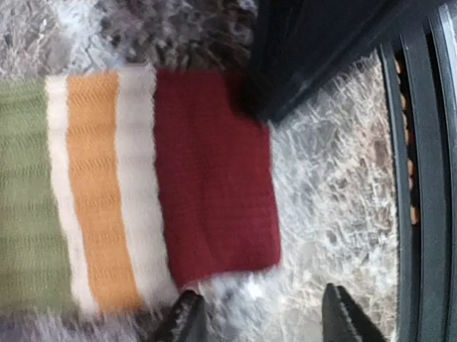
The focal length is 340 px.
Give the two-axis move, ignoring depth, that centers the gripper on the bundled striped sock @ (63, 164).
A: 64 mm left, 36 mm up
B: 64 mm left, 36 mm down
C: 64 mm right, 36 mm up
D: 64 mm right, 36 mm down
A: 64 mm left, 36 mm up
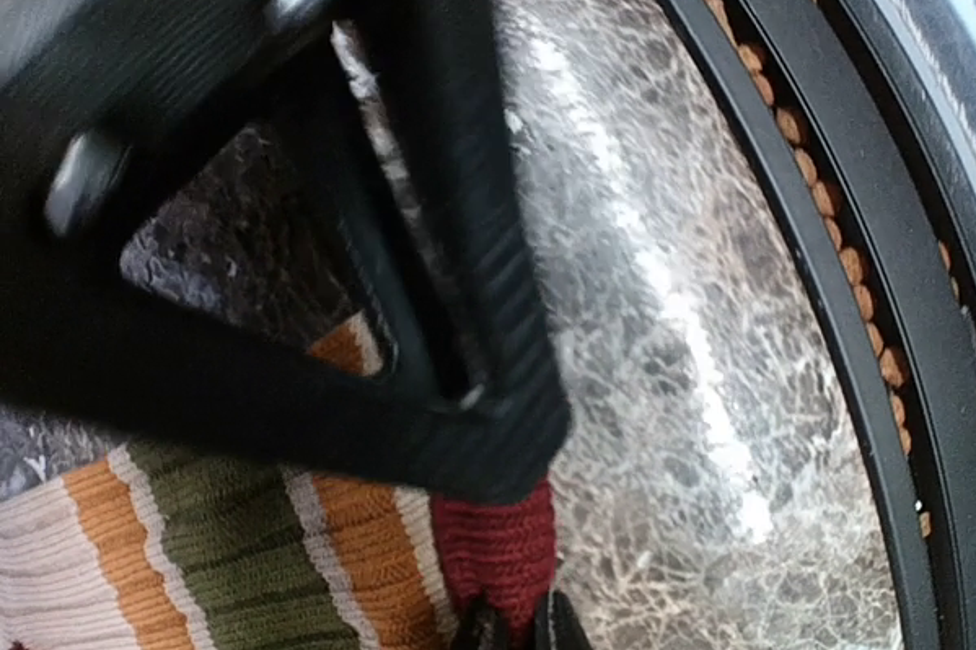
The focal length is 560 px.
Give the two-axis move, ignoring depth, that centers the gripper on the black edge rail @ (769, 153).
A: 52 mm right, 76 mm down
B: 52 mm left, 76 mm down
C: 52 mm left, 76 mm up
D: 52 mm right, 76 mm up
D: 52 mm right, 76 mm up
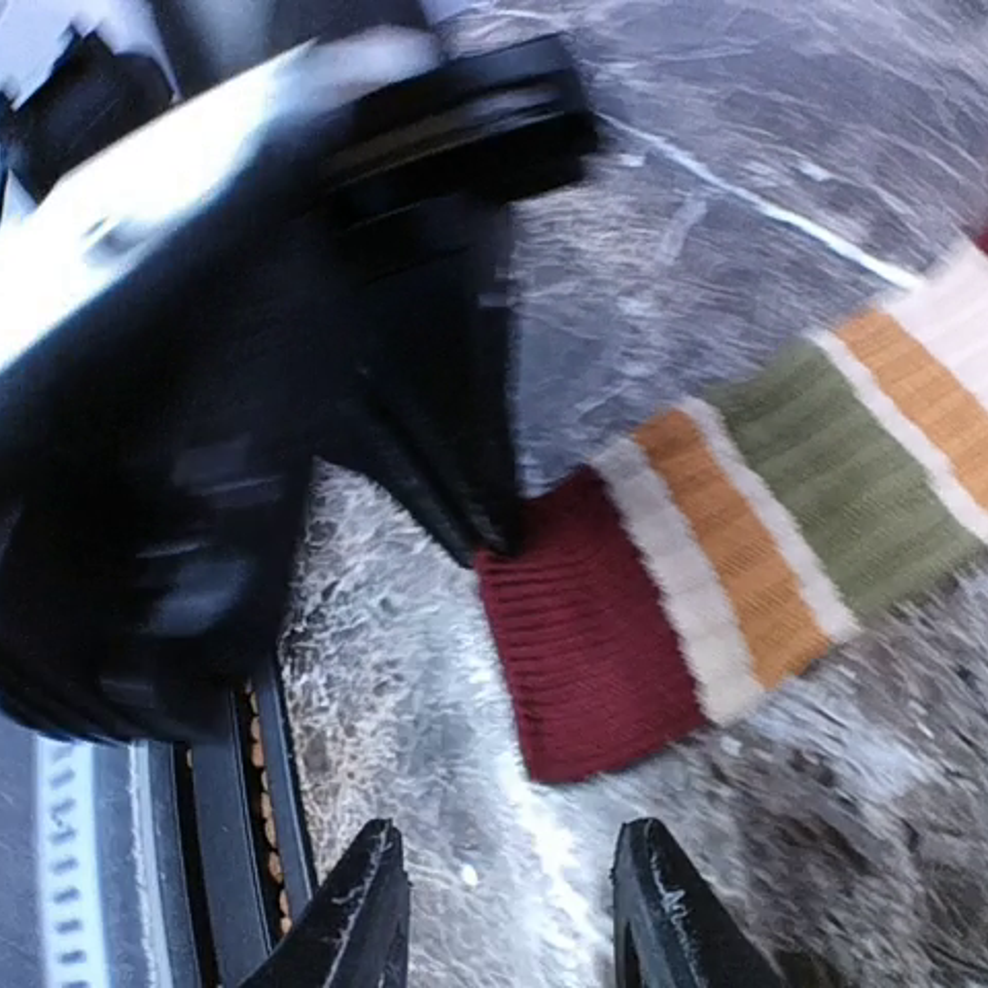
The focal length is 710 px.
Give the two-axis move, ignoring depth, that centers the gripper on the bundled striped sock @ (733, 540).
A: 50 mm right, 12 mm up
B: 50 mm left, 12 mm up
A: 50 mm right, 12 mm up
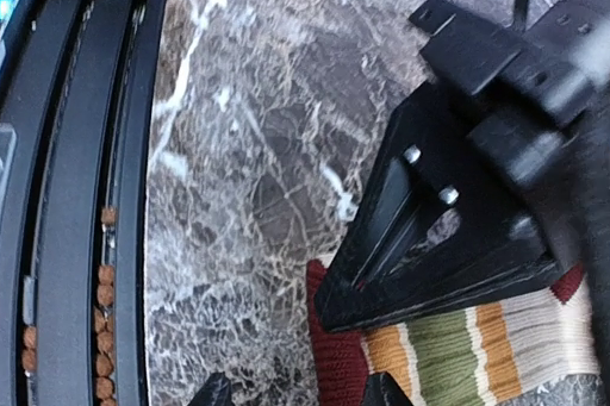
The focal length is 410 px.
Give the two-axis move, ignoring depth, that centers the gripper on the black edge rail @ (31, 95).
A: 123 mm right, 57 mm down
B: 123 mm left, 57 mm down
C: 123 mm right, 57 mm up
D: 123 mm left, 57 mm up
D: 123 mm left, 57 mm up
